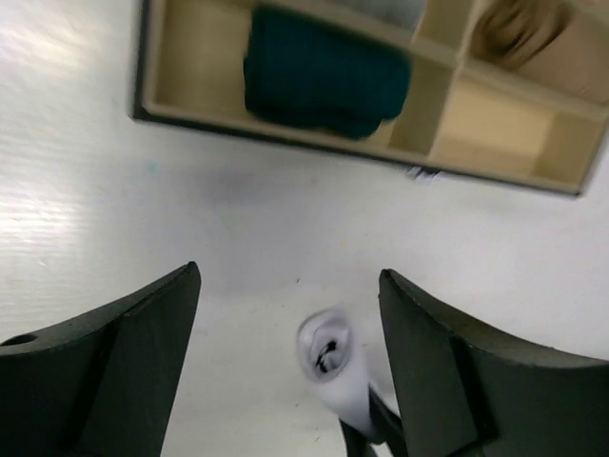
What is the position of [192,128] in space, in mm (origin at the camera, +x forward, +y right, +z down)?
(168, -50, -47)

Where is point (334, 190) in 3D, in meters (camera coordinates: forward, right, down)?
(0.260, 0.022, -0.028)

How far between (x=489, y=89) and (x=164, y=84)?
8.64 inches

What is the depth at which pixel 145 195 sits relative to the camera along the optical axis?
214 mm

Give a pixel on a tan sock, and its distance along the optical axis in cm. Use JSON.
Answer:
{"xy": [514, 33], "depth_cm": 22.2}

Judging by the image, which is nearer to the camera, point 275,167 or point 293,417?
point 275,167

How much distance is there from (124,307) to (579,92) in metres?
0.293

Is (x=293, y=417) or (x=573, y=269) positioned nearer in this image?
(x=293, y=417)

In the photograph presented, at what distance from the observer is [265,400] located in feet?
1.017

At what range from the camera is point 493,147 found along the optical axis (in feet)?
0.967

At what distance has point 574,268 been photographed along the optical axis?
0.414 meters

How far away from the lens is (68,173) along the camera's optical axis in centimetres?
19.5

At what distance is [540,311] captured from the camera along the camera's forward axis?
0.421 meters

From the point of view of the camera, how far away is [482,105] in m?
0.275

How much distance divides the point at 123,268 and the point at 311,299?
0.135 metres

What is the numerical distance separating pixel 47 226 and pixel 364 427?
24.8 cm

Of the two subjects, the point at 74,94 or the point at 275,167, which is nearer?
the point at 74,94

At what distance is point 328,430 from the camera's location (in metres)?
0.356
